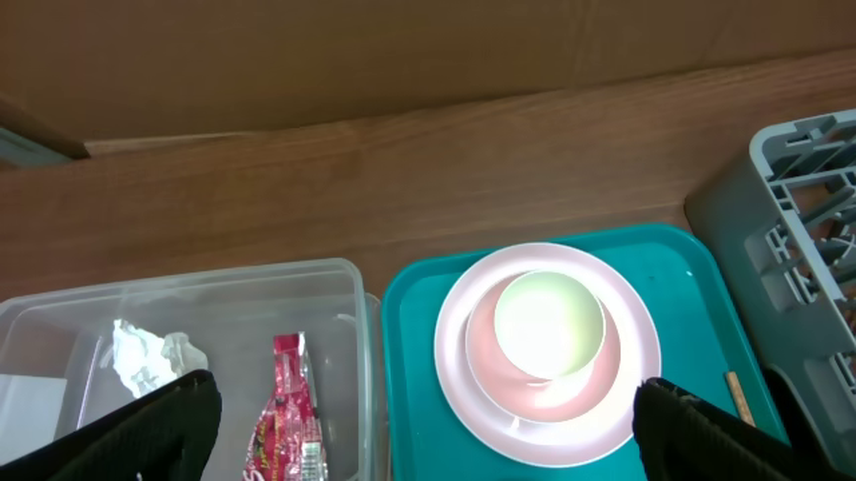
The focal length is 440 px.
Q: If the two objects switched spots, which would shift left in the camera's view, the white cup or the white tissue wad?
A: The white cup.
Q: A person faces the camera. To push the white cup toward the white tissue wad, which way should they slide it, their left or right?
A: Right.
